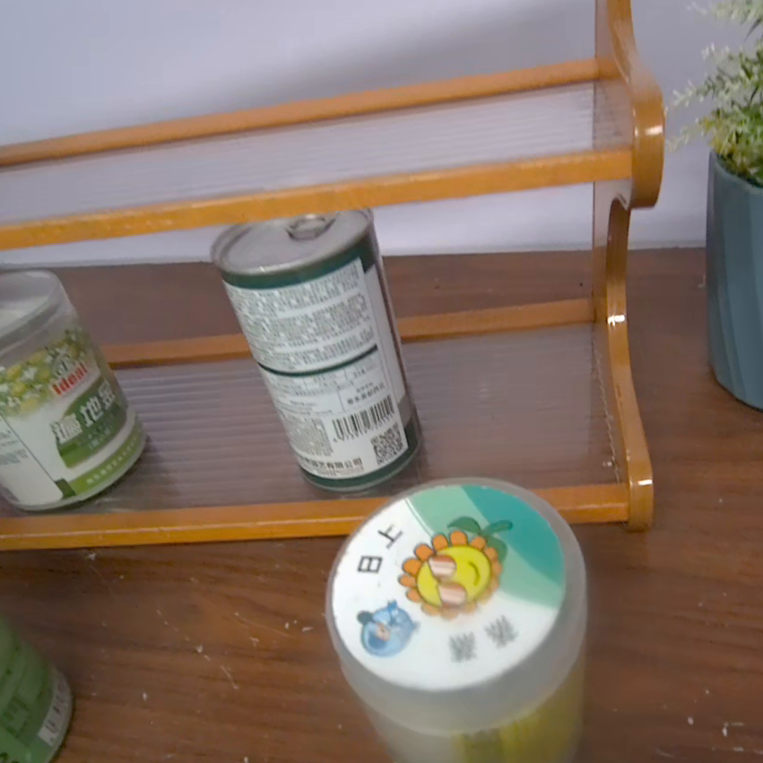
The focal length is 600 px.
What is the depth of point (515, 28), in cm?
45.8
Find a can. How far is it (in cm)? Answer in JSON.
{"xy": [305, 273], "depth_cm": 25.6}
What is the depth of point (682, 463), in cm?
34.0
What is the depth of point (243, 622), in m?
0.306
